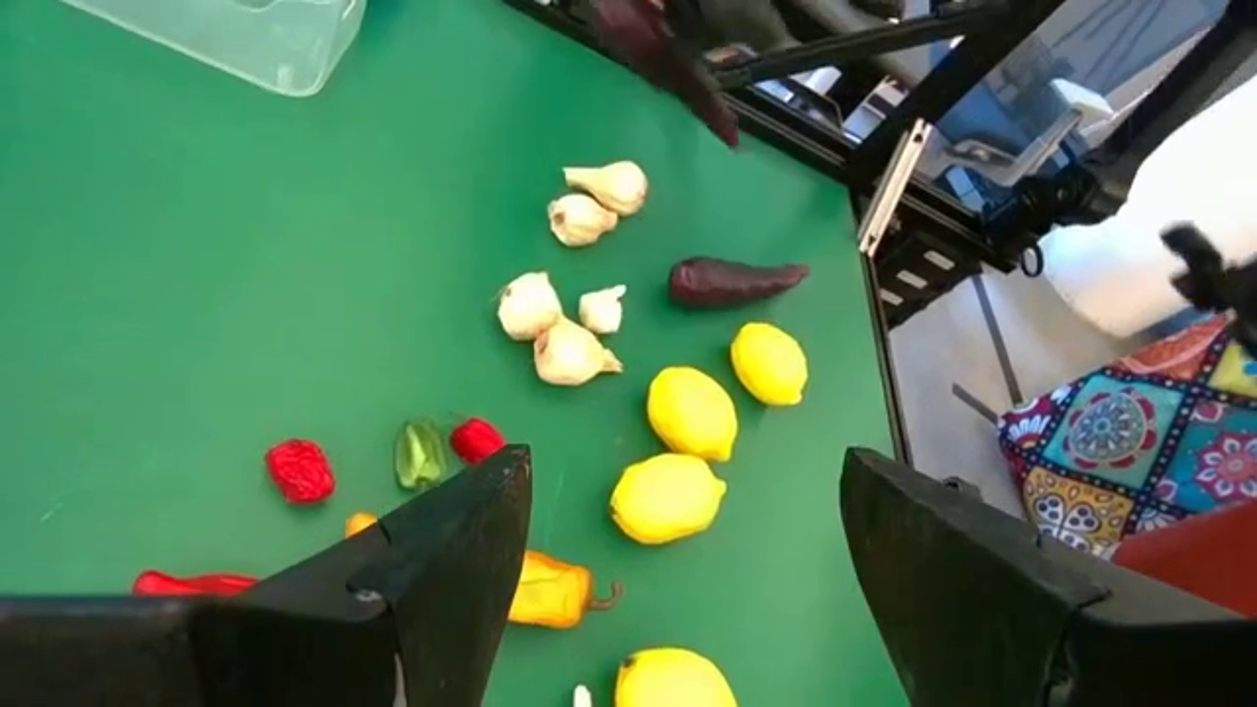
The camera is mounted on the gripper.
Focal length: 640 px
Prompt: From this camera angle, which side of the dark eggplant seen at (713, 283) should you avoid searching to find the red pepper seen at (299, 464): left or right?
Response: Right

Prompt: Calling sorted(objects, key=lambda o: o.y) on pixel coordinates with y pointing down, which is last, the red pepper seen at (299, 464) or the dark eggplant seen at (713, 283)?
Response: The red pepper

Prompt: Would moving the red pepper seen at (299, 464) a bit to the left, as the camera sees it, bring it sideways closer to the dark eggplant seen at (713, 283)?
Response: No

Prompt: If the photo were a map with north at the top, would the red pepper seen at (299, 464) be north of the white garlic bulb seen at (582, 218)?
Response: No

